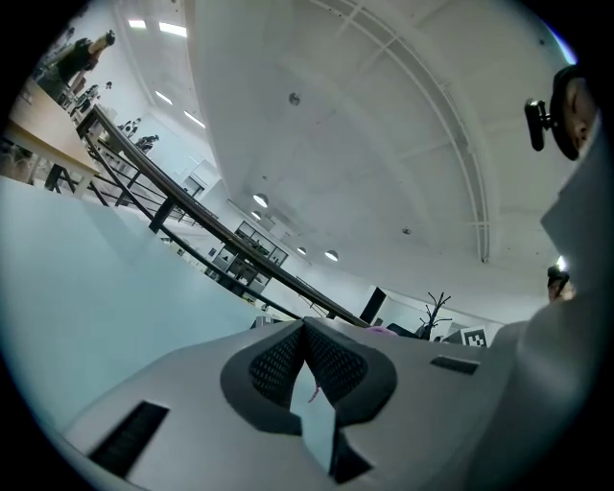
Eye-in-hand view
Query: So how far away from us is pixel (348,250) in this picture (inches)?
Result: about 202.7 in
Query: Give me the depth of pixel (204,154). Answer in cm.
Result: about 400.4 cm
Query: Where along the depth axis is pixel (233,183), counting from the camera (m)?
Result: about 4.674 m
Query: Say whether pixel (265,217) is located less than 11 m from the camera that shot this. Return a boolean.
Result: true
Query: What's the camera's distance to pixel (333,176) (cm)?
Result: about 328.9 cm
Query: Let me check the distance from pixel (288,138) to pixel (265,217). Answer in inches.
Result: about 163.7 in
